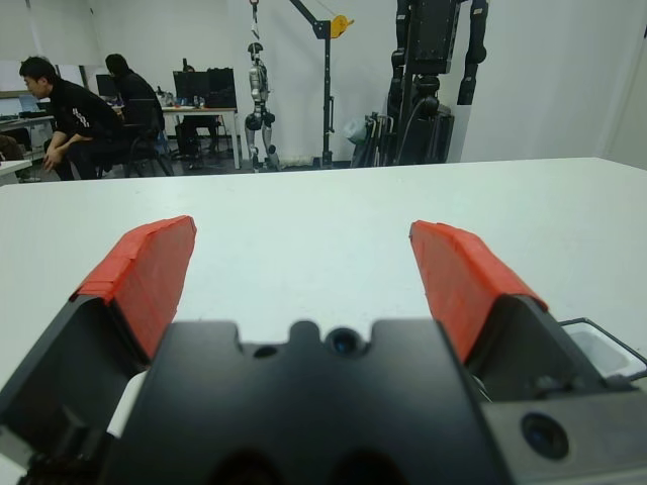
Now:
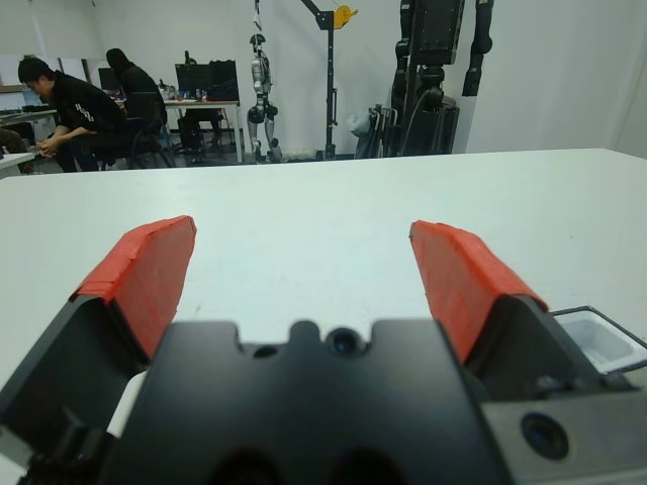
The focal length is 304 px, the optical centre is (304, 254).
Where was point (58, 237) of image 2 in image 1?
[56, 246]
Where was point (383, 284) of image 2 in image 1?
[382, 294]
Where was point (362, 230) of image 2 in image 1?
[360, 239]
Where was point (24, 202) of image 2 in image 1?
[22, 210]
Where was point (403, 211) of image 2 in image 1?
[400, 216]
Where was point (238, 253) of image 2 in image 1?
[237, 262]
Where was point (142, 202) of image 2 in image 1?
[140, 210]
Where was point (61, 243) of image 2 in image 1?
[59, 252]
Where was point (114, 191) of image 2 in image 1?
[112, 199]
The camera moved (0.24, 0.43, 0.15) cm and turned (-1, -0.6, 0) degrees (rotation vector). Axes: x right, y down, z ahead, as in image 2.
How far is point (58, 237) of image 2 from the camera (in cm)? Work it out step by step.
Match in image 1: (56, 246)
Lens distortion: small
Without the rotation = (56, 246) rotated by (1, 0.6, 0) degrees = (61, 241)
Disparity in y = 241 - 237 = 4 px, too small to triangulate
Depth by eye ≈ 34.9 cm
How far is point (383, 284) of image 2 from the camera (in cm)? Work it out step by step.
Match in image 1: (382, 294)
Lens distortion: small
Without the rotation = (382, 294) rotated by (1, 0.6, 0) degrees = (385, 289)
Disparity in y = 289 - 284 = 5 px, too small to triangulate
Depth by eye ≈ 26.8 cm
